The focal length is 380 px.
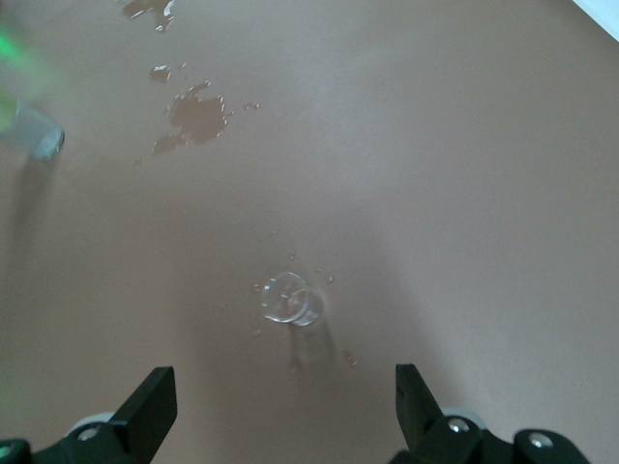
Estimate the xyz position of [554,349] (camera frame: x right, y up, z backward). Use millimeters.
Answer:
(230, -110, -350)

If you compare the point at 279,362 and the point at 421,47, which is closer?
the point at 279,362

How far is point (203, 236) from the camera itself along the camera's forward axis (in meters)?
0.52

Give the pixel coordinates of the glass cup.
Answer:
[289, 298]

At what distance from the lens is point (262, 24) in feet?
2.04

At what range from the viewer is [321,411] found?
1.298 ft

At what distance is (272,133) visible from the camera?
53.8 centimetres

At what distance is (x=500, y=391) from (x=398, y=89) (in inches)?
14.85

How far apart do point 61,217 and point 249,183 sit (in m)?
0.34

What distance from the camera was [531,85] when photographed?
44.2 cm

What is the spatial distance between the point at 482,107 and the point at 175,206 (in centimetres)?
43.3

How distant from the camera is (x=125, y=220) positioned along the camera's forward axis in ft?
1.87

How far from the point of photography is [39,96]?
29.75 inches

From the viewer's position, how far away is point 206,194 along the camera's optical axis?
537mm

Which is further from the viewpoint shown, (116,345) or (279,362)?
(116,345)

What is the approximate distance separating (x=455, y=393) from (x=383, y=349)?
0.08m

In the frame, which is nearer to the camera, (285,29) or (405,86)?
(405,86)

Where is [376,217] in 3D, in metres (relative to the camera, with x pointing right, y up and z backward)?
(0.078, 0.020, -0.448)
